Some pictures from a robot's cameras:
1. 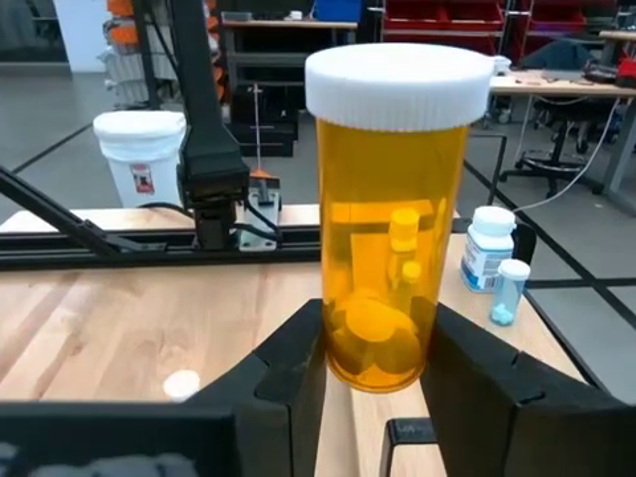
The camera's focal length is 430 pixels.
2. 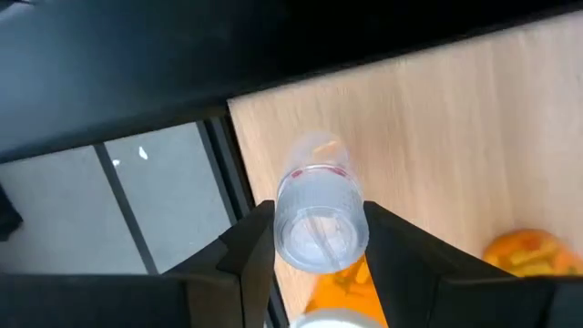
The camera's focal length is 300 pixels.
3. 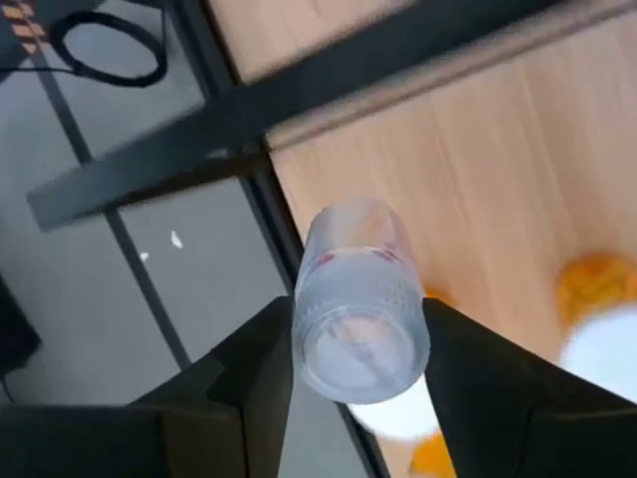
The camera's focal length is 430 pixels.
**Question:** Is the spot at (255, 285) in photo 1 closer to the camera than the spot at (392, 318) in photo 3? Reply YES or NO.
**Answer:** NO

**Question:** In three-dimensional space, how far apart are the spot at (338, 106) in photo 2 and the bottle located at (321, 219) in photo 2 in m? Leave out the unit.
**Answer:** 0.07

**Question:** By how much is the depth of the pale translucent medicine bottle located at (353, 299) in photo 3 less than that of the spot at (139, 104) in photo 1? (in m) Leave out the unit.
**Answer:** 2.41

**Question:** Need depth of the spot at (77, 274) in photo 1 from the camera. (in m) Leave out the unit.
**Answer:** 0.56

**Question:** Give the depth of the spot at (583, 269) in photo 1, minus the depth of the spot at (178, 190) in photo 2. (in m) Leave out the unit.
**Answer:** 0.81

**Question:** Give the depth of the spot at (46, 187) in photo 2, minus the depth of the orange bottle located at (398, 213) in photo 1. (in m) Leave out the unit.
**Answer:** 1.43

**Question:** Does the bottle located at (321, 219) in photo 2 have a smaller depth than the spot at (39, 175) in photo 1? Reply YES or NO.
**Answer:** YES

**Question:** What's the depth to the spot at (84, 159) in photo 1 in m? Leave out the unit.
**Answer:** 3.30

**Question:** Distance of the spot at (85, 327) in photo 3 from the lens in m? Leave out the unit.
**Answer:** 1.74

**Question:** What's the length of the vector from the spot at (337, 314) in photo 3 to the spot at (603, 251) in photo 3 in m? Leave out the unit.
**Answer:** 0.15

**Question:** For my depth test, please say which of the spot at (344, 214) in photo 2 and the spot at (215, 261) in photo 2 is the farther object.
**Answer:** spot at (344, 214) in photo 2

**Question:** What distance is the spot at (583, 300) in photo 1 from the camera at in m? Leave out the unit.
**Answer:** 1.87

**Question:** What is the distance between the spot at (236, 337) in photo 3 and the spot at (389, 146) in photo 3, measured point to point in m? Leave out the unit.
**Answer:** 0.15

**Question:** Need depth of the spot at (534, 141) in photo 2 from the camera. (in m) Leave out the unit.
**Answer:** 0.12

